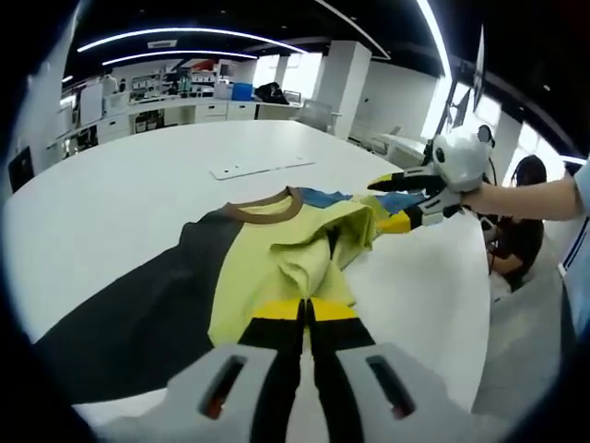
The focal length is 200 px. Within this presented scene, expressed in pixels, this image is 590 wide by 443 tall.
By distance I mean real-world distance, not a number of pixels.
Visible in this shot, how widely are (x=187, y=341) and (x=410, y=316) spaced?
24.6 centimetres

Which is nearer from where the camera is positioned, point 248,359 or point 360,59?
point 248,359

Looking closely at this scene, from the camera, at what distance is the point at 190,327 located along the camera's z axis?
13.4 cm

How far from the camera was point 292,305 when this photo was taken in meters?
0.095

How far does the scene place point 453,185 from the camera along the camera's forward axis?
0.639 feet

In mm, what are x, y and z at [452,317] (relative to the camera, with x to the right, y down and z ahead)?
(214, 146, 190)

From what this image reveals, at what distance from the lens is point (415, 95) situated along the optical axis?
3380 mm

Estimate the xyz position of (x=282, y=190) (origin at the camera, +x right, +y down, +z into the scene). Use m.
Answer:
(-0.039, -0.049, 0.358)

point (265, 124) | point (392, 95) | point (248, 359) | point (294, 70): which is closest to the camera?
point (248, 359)

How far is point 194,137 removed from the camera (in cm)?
55.7

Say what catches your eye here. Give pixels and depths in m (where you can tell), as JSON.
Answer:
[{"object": "white table", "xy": [120, 185]}, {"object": "dark template", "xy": [138, 314]}, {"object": "garment", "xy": [277, 254], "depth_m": 0.221}]

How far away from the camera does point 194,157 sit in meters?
0.427

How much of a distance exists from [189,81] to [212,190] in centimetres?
593.5

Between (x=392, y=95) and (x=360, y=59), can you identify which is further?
(x=392, y=95)

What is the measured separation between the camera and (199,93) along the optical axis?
426.8 cm

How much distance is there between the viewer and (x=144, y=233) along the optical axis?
203mm

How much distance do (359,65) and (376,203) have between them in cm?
466.5

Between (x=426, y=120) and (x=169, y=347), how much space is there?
5.043 metres
